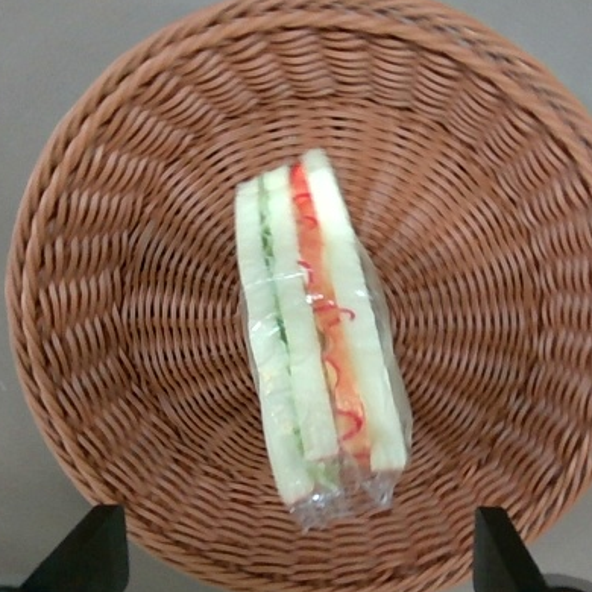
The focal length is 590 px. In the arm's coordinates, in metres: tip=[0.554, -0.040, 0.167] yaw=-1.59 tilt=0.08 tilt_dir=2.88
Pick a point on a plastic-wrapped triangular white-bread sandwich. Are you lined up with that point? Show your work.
Plastic-wrapped triangular white-bread sandwich: at (319, 342)
Spot straight below the gripper: (315, 448)
Error right in the image ≈ 0.001 m
Error up in the image ≈ 0.032 m
Image right, in the arm's axes = (cos(yaw), sin(yaw)) = (cos(-1.59), sin(-1.59)) = (-0.019, -1.000)
Image up, in the arm's axes = (-sin(yaw), cos(yaw)) = (1.000, -0.019)
Move = error right × image right + error up × image up = 0.001 × (-0.019, -1.000) + 0.032 × (1.000, -0.019) = (0.032, -0.002) m
Goal = tip + move = (0.554, -0.040) + (0.032, -0.002) = (0.586, -0.042) m
Length of the move = √(0.032² + (-0.002)²) = 0.032 m
Lined up (within 0.02 m)? 0.032 ≥ 0.02, so no
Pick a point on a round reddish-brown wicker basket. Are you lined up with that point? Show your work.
Round reddish-brown wicker basket: at (131, 169)
Spot straight below the gripper: (315, 448)
Error right in the image ≈ -0.090 m
Error up in the image ≈ 0.097 m
Image right, in the arm's axes = (cos(yaw), sin(yaw)) = (cos(-1.59), sin(-1.59)) = (-0.019, -1.000)
Image up, in the arm's axes = (-sin(yaw), cos(yaw)) = (1.000, -0.019)
Move = error right × image right + error up × image up = -0.090 × (-0.019, -1.000) + 0.097 × (1.000, -0.019) = (0.099, 0.088) m
Goal = tip + move = (0.554, -0.040) + (0.099, 0.088) = (0.653, 0.048) m
Length of the move = √(0.099² + 0.088²) = 0.132 m
Lined up (within 0.02 m)? 0.132 ≥ 0.02, so no
